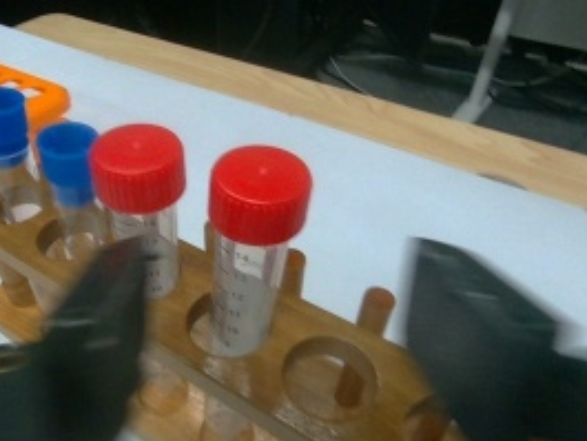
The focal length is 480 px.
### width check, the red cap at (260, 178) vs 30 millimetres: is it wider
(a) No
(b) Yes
(a) No

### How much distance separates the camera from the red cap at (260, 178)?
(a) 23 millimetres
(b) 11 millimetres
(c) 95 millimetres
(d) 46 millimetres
(c) 95 millimetres

